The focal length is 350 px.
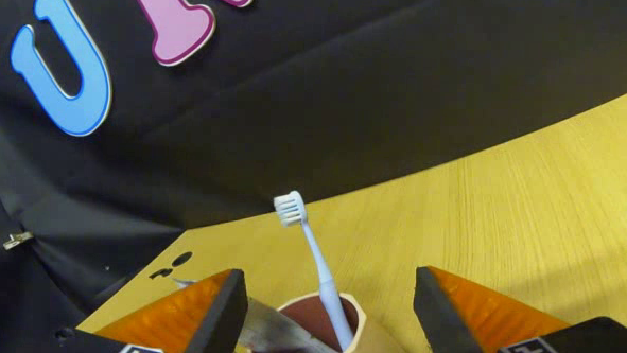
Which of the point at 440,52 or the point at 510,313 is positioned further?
the point at 440,52

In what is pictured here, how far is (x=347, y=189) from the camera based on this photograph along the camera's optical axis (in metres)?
0.513

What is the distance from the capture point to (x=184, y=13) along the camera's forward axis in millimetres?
351

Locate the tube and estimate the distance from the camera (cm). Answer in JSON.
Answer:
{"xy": [278, 334], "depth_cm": 16.4}

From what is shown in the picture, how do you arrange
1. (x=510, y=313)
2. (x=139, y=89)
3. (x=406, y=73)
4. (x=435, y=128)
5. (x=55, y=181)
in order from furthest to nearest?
(x=55, y=181) > (x=139, y=89) > (x=435, y=128) > (x=406, y=73) > (x=510, y=313)

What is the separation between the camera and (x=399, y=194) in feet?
1.426

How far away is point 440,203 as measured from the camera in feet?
1.191

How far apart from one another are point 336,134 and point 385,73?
0.379 feet

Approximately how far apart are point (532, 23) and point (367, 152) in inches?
10.85

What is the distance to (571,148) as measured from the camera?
285mm

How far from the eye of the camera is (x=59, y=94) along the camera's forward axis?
501 mm

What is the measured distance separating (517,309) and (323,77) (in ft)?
1.123

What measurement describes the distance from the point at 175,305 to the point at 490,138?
1.308 feet

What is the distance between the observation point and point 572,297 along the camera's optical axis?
0.161 metres

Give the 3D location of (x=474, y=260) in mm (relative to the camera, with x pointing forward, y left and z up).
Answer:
(256, -133, -84)

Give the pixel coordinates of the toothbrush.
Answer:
[317,257]

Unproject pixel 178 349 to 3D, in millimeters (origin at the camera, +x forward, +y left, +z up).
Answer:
(87, 41, -63)

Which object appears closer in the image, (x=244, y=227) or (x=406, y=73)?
(x=406, y=73)

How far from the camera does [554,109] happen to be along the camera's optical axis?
330mm
